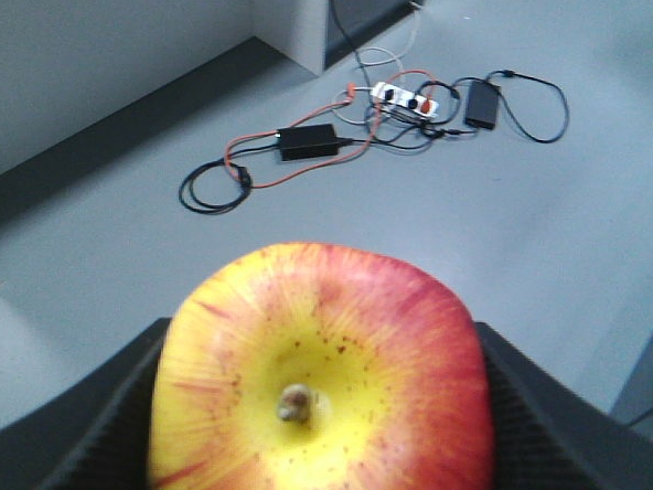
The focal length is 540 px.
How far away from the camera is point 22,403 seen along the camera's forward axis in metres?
1.142

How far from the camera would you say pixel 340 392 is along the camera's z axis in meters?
0.092

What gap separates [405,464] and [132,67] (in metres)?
1.726

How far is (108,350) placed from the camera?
111.6 centimetres

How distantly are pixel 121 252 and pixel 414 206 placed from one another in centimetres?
79.0

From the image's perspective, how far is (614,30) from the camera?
2169 millimetres

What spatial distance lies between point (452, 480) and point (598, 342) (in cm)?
142.5

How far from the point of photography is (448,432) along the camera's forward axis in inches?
3.39

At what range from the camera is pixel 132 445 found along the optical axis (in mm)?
84

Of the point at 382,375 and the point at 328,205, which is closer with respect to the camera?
the point at 382,375

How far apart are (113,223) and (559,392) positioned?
1458mm

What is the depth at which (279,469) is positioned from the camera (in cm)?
8.4

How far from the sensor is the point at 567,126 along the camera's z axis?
1802 mm

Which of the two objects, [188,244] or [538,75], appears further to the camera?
[538,75]

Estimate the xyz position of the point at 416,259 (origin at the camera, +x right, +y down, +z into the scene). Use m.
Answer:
(0.236, 0.040, 1.435)

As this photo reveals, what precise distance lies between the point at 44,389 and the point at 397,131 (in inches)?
46.59

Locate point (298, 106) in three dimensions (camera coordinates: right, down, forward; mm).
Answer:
(-91, -447, 1742)

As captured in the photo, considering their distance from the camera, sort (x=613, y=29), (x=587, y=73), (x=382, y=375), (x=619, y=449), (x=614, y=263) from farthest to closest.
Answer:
(x=613, y=29) → (x=587, y=73) → (x=614, y=263) → (x=382, y=375) → (x=619, y=449)

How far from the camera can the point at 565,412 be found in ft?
0.263

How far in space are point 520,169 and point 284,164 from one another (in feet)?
2.367

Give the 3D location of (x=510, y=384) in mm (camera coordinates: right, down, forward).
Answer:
(29, 22, 88)

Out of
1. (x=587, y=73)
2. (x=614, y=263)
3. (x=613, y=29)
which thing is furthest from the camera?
(x=613, y=29)

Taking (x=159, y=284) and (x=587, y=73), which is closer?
(x=159, y=284)
